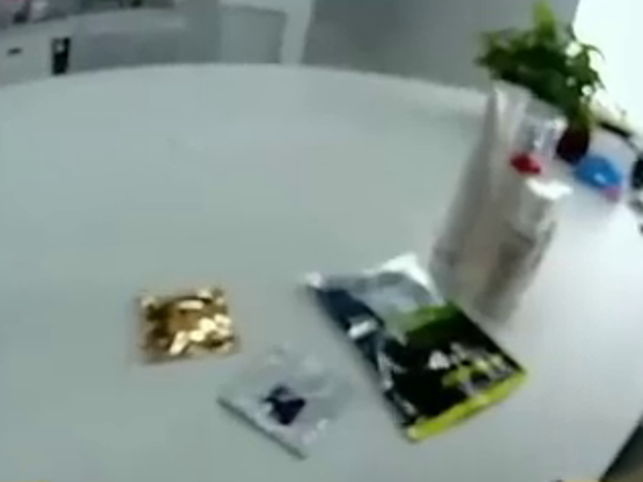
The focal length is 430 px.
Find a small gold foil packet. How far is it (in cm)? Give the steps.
Location: (186, 323)
Edges: (141, 330), (232, 318)
Apparent size = √((232 − 141)² + (330 − 318)²) = 92 px
Actual size ≈ 6.5 cm
Depth = focal length × actual size ÷ apparent size = 430 × 6.5 ÷ 92 = 30.4 cm
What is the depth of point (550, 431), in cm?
26.3
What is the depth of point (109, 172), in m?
0.455
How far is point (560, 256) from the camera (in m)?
0.479
